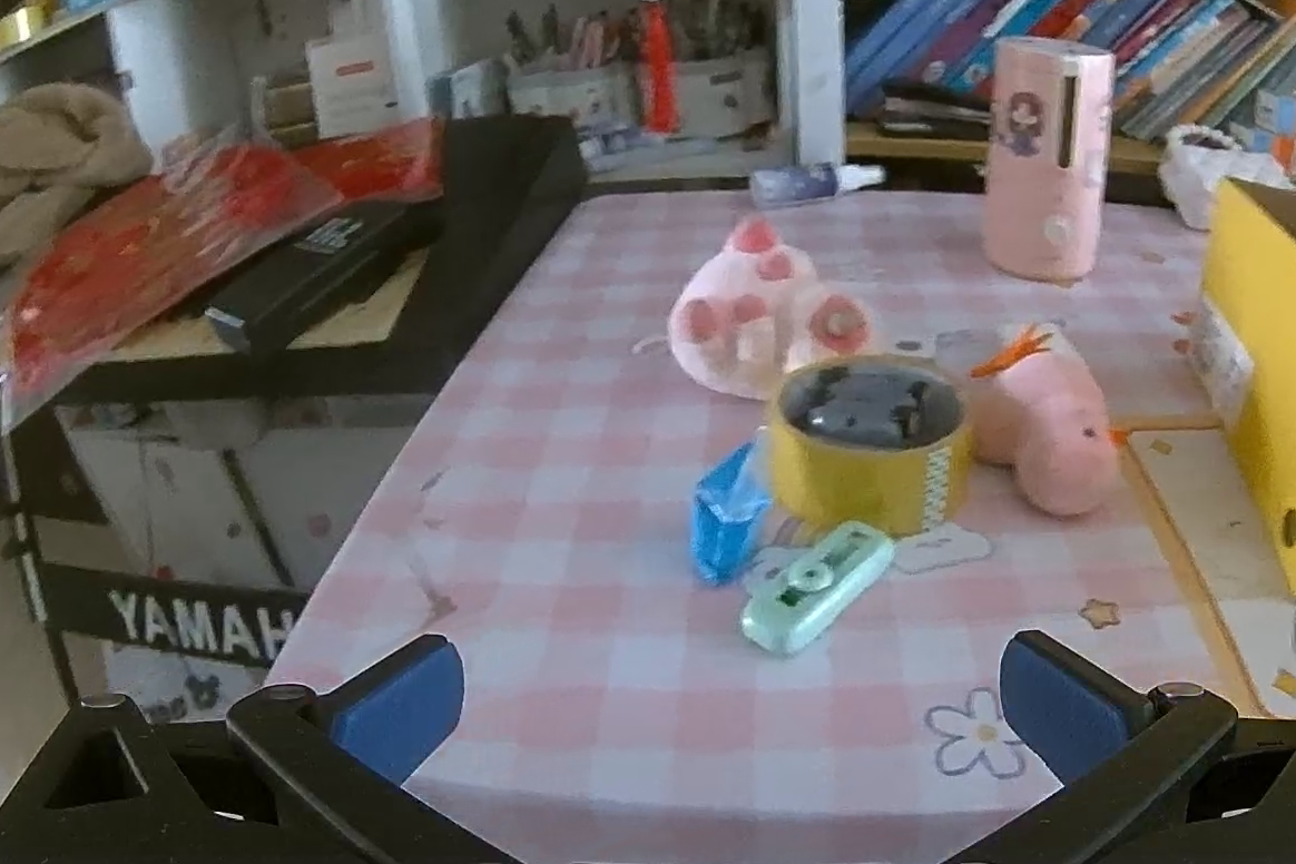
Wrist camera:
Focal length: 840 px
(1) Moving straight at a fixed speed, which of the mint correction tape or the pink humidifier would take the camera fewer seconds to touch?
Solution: The mint correction tape.
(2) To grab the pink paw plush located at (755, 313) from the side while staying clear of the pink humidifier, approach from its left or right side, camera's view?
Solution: Left.
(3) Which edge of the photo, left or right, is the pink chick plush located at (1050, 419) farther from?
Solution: Left.
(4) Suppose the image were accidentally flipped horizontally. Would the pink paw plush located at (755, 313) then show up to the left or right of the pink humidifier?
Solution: Right.
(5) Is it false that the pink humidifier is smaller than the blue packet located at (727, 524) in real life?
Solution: Yes.
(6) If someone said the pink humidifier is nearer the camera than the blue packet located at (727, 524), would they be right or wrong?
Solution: Wrong.
